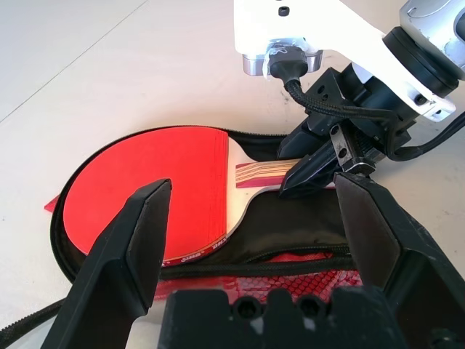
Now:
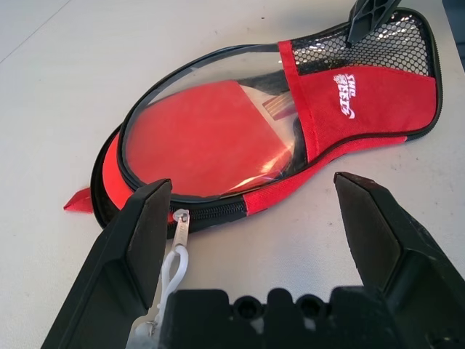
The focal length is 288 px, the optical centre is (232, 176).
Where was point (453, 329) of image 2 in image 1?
on the gripper
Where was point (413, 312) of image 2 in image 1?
on the gripper
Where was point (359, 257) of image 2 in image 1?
on the gripper
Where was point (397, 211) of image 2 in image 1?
on the gripper
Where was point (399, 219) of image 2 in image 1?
on the gripper
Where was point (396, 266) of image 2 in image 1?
on the gripper
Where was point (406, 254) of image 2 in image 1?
on the gripper
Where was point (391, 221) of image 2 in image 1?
on the gripper
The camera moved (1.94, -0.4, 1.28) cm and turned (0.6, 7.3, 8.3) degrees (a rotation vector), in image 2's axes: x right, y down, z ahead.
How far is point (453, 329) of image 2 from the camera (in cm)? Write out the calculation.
In image 1: it moves with the camera, so can't triangulate
Estimated depth ~ 6.4 cm
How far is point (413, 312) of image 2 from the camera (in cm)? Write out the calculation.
In image 1: it moves with the camera, so can't triangulate
Estimated depth ~ 7.5 cm
